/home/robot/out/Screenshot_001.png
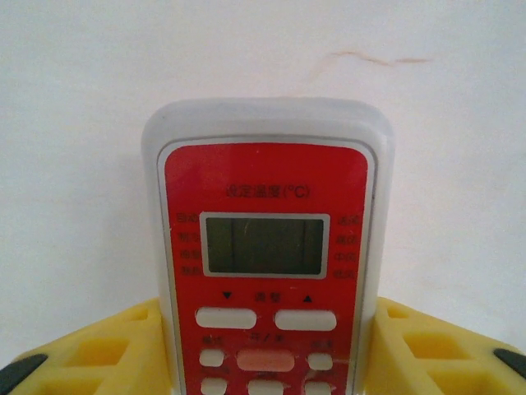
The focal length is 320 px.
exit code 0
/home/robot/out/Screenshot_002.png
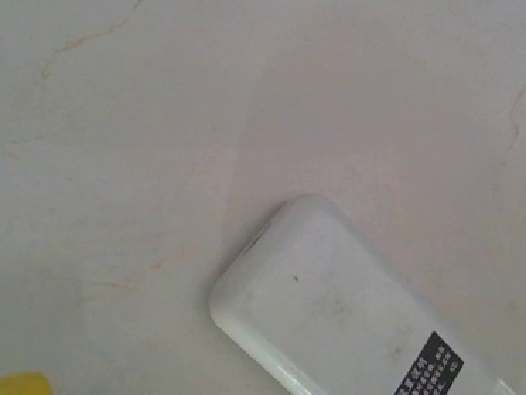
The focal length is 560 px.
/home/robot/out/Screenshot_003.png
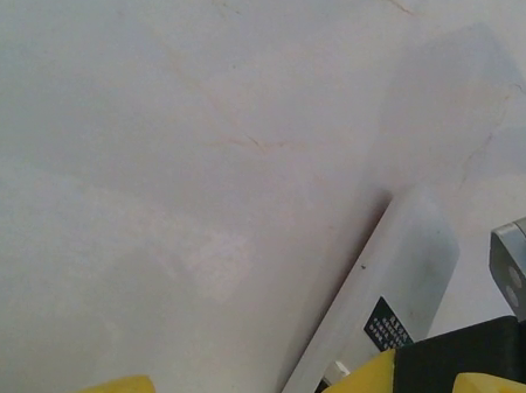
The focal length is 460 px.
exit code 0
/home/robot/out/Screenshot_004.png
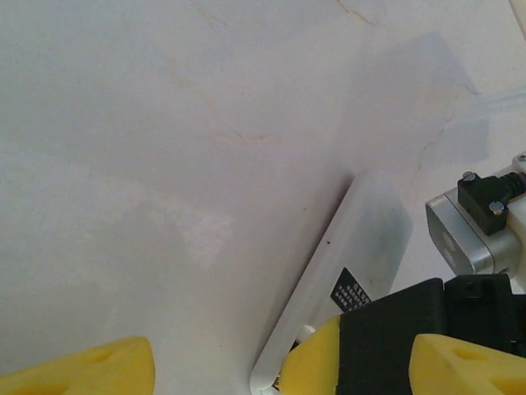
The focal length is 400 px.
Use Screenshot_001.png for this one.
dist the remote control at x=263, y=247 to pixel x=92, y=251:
118 mm.
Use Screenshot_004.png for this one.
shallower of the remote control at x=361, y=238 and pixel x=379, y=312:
Pixel x=379, y=312.
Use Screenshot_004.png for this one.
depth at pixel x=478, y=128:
416 mm.
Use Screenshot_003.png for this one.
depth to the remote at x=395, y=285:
191 mm.
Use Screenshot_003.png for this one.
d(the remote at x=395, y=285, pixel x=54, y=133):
140 mm.
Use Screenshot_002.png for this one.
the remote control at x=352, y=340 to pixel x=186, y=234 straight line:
62 mm.
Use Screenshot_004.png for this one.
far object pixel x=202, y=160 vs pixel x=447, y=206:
Pixel x=447, y=206.
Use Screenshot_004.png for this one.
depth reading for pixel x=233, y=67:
170 mm.
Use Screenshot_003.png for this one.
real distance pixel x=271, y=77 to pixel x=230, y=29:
23 mm.
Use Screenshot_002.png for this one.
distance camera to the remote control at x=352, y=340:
173 mm.
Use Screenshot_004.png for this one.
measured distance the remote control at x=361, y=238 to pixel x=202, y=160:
91 mm.
